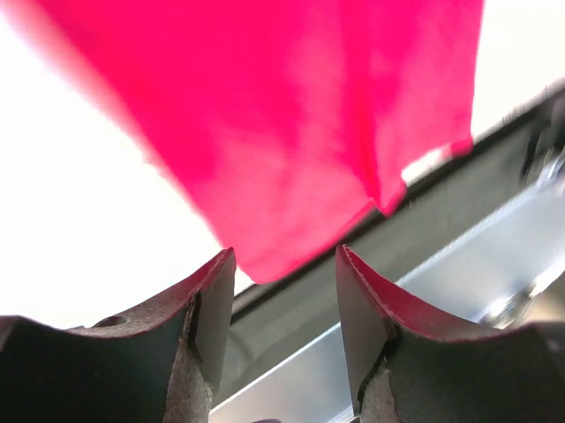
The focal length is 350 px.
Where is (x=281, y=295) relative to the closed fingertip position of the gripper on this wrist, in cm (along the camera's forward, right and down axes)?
(16.3, -0.4, 5.6)

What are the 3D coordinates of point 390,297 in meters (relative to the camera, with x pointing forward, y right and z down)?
(0.092, 0.028, 0.023)

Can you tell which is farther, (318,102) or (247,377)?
(247,377)

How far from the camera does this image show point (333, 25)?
17.6cm

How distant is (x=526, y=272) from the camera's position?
2.202 ft

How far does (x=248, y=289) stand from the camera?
11.21 inches

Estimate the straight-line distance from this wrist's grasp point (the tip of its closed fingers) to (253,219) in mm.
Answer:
92

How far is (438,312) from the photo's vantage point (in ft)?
0.272

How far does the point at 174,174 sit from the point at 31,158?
0.209ft

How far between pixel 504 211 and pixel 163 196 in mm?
419

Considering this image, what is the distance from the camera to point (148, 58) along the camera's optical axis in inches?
5.82

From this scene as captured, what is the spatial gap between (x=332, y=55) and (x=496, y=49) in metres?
0.143

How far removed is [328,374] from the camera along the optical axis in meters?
0.492

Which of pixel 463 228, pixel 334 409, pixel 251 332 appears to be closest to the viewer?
pixel 251 332

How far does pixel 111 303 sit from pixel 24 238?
0.073 m

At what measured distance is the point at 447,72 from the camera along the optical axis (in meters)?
0.236

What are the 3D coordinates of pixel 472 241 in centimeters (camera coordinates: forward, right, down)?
(44.3, 23.8, 3.7)

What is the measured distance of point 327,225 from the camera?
0.922ft

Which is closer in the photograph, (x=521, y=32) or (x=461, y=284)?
(x=521, y=32)

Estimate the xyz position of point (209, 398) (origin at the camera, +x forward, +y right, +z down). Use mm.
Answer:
(101, -23, 55)

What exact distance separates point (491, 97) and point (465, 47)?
2.79 inches

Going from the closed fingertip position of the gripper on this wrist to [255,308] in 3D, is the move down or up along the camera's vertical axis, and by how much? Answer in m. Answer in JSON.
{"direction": "down", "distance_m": 0.066}

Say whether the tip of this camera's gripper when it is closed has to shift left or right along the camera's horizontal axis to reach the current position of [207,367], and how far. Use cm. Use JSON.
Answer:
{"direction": "left", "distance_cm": 2.1}

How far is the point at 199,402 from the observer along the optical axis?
0.089 metres

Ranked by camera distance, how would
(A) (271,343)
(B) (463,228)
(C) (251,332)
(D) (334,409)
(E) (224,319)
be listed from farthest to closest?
(D) (334,409) → (B) (463,228) → (A) (271,343) → (C) (251,332) → (E) (224,319)

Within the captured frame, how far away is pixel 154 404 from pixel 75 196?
0.456 feet

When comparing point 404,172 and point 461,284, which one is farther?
point 461,284
